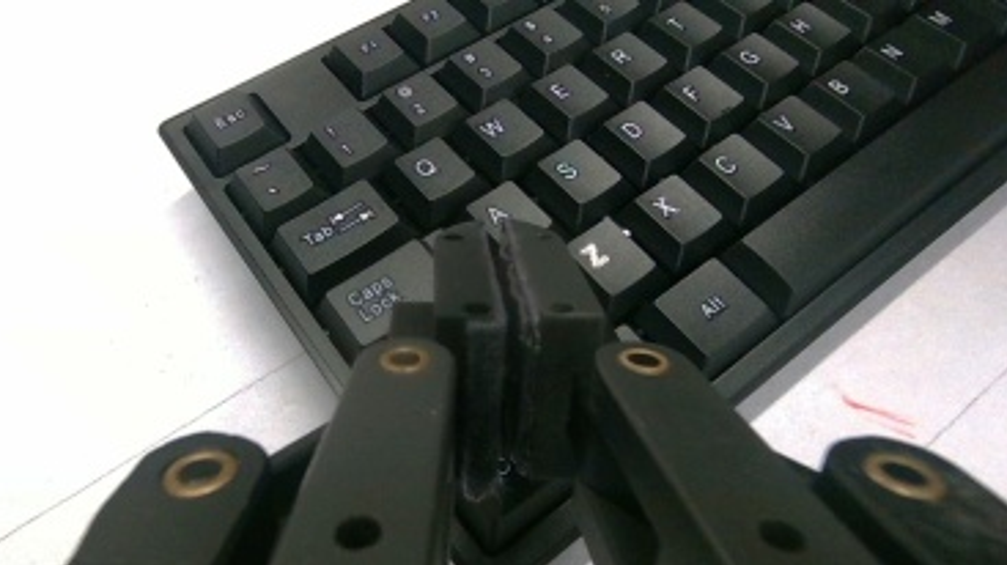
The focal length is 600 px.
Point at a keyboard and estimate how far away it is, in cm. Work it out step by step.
Position in the image: (747, 143)
Opposite edges: (204, 200), (980, 200)
Size in the image = 980 - 204 = 776 px
Real size ≈ 16.6 cm
Depth = focal length · real size / size in the image = 600 · 16.6 / 776 = 12.8 cm
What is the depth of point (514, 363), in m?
0.08
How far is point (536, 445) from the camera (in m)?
0.08
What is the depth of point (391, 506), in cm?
5.4
